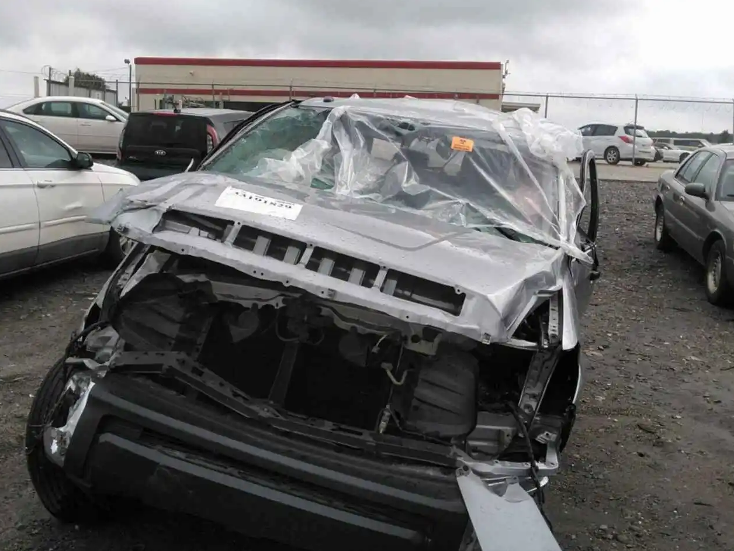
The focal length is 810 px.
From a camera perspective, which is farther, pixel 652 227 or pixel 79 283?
pixel 652 227

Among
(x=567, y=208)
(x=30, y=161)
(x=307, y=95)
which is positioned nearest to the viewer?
(x=567, y=208)

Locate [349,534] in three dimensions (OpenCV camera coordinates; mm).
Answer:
(-57, 830, 2590)

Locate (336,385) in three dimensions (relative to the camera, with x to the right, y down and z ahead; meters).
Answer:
(-0.12, 0.42, 3.07)

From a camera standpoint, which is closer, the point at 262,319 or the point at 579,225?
the point at 262,319

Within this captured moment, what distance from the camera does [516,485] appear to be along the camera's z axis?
2.77 meters

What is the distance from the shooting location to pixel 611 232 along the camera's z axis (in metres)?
11.5

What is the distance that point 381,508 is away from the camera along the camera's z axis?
8.55 feet

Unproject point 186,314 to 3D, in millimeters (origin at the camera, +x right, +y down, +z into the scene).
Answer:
(-730, 159, 3267)

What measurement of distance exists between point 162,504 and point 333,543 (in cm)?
62

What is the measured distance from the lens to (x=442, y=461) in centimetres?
274

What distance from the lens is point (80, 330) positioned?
10.5 ft

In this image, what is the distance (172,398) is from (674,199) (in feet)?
26.9

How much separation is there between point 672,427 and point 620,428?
35 centimetres

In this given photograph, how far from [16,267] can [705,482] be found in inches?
206

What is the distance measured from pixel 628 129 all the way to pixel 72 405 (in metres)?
27.8

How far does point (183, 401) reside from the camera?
2863mm

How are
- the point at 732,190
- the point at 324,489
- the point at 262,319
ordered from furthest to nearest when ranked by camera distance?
the point at 732,190 > the point at 262,319 > the point at 324,489

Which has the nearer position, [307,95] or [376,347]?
[376,347]

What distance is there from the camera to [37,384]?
16.1 ft

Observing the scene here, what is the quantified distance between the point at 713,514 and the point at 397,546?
2.07m

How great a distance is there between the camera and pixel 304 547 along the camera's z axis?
8.74 feet

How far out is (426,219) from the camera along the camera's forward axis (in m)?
3.62
